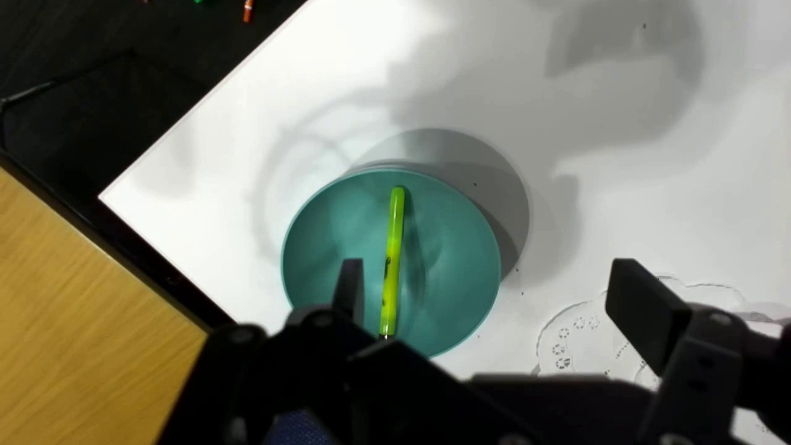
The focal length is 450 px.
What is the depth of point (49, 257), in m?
0.398
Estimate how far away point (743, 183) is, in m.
0.401
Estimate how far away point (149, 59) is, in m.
1.033
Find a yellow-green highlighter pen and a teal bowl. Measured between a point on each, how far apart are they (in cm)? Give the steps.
Yellow-green highlighter pen: pixel (397, 195), depth ≈ 38.9 cm
Teal bowl: pixel (448, 282), depth ≈ 41.1 cm
Offset in the image plane ≈ 9.0 cm
Depth offset = 41.1 − 38.9 = 2.2 cm
Distance = √(offset in the image plane² + depth offset²) = √(9.0² + 2.2²) = 9.3 cm
